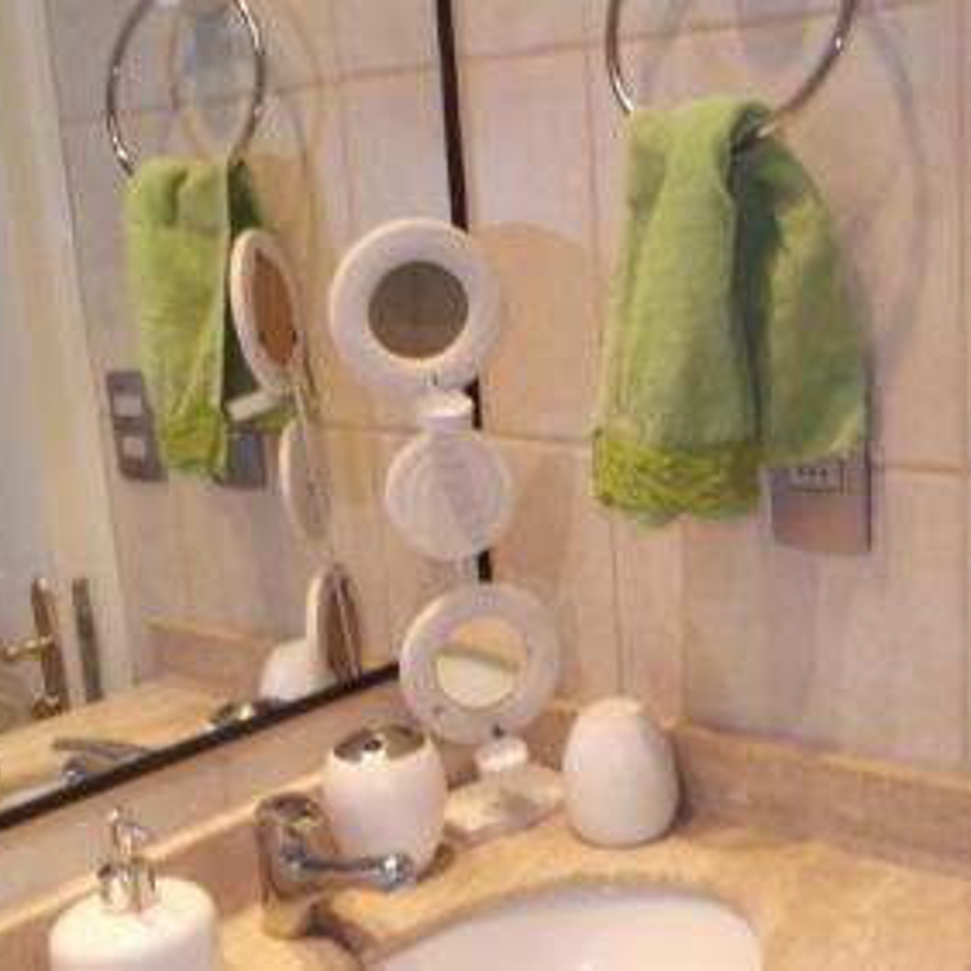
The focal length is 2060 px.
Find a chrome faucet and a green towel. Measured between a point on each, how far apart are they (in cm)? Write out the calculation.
Chrome faucet: at (311, 865), depth ~ 139.6 cm
Green towel: at (721, 321), depth ~ 132.4 cm
Offset in the image plane ~ 45.5 cm
Depth offset = 139.6 - 132.4 = 7.2 cm
Distance = sqrt(offset in the image plane**2 + depth offset**2) = sqrt(45.5**2 + 7.2**2) = 46.1 cm
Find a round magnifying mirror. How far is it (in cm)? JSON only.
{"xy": [414, 308], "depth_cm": 156.9}
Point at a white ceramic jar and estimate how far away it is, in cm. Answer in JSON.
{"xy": [618, 776], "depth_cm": 148.0}
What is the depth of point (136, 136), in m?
1.437
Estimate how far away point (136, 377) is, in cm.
143.5
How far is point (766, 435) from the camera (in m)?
1.370
